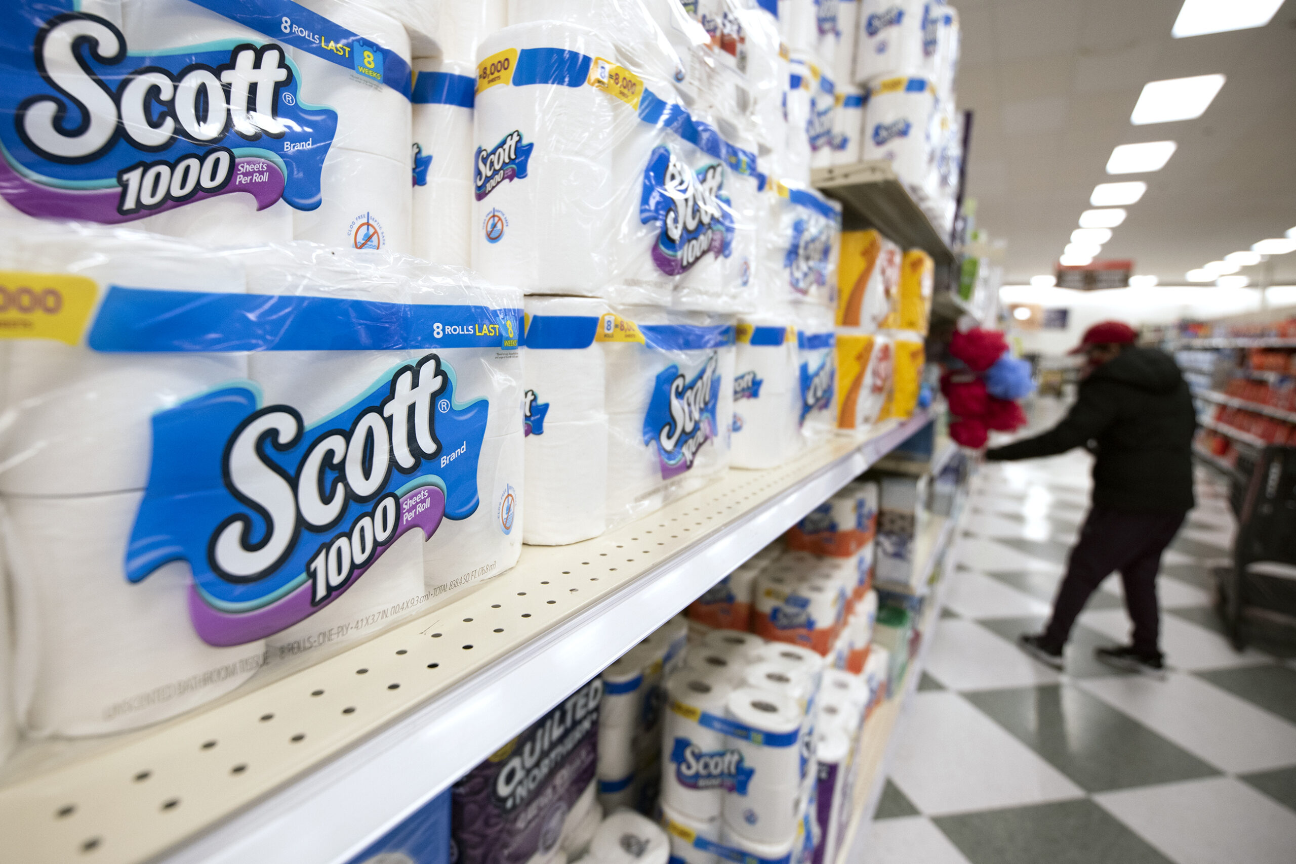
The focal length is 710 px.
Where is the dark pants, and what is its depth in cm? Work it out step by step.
Position in the image: (1120, 555)
Opposite edges: (1060, 645), (1150, 513)
Size in pixels = √((1150 − 1060)² + (645 − 513)²) = 160 px
Actual size ≈ 79.0 cm
Distance from the camera = focal length × actual size ÷ size in pixels = 710 × 79.0 ÷ 160 = 350.6 cm
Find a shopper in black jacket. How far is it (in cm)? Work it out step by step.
Position in the image: (1125, 484)
Opposite edges: (1107, 661), (1133, 329)
Size in pixels = √((1133 − 1107)² + (661 − 329)²) = 333 px
Actual size ≈ 160.9 cm
Distance from the camera = focal length × actual size ÷ size in pixels = 710 × 160.9 ÷ 333 = 343.1 cm
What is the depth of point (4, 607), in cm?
53.3
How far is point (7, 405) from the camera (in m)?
0.52
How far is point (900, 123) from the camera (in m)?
2.26
